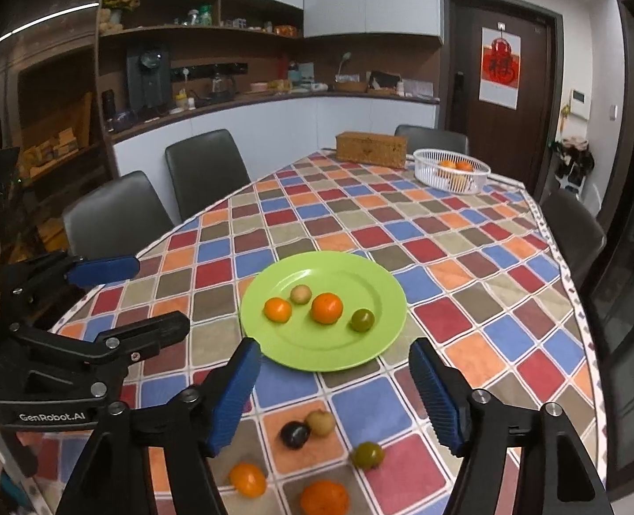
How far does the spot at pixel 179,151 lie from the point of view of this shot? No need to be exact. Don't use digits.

Ninety-eight centimetres

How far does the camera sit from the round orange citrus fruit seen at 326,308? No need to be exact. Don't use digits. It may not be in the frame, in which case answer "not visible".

Thirty-three centimetres

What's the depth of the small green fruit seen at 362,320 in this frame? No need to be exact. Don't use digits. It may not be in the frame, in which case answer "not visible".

Thirty-two centimetres

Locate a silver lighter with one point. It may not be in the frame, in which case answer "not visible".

not visible

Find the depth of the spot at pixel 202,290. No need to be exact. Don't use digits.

Forty-one centimetres

